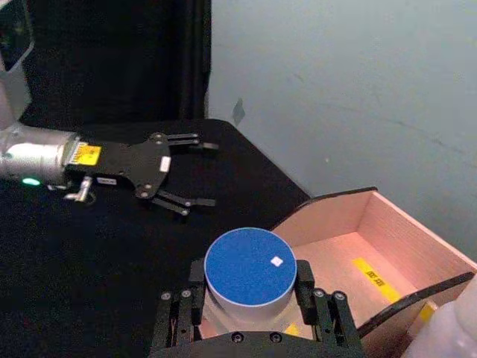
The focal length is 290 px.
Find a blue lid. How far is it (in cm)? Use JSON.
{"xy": [250, 264], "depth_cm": 15.0}
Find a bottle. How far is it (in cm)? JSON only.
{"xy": [448, 335], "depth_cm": 14.1}
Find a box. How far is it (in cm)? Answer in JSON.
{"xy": [367, 250], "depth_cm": 29.9}
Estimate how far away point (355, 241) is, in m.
0.309
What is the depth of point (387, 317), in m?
0.187
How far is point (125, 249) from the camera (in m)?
0.377
